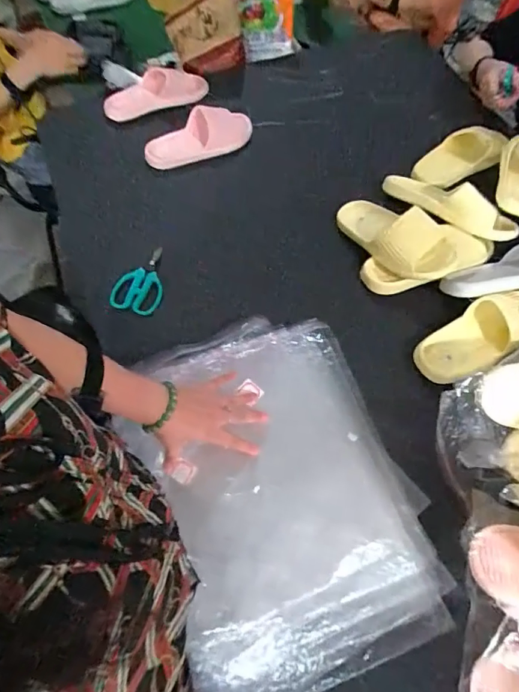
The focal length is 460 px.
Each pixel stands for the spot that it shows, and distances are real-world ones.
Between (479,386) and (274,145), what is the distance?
2.539ft

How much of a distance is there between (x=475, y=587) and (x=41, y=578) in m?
0.492

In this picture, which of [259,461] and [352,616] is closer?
[352,616]

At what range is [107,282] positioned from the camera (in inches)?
61.83

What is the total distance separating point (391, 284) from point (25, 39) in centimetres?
123.5

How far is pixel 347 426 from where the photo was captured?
680mm

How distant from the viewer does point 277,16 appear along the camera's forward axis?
1137mm

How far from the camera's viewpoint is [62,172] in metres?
1.353

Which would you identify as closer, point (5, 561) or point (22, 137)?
point (5, 561)

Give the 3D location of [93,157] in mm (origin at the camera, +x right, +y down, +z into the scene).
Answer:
(-459, -522, 1270)

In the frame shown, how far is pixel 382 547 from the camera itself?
59.1cm

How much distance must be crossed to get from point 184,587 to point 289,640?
213 millimetres

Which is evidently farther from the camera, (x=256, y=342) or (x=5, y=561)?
(x=256, y=342)

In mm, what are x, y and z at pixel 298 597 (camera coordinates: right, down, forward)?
(49, 311, 568)

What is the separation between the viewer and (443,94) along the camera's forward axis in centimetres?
106.4

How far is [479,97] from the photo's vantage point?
3.233 feet

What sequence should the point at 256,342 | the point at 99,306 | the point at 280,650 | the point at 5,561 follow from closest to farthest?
the point at 5,561 < the point at 280,650 < the point at 256,342 < the point at 99,306

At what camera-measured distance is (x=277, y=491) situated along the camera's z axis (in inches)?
25.26

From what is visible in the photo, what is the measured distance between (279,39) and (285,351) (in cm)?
88.7

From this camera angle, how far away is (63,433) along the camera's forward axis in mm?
297

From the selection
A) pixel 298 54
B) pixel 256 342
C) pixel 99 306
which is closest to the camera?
pixel 256 342

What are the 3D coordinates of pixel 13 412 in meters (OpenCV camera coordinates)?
(-0.146, 0.039, 0.272)

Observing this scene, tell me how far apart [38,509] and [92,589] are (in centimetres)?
5.7
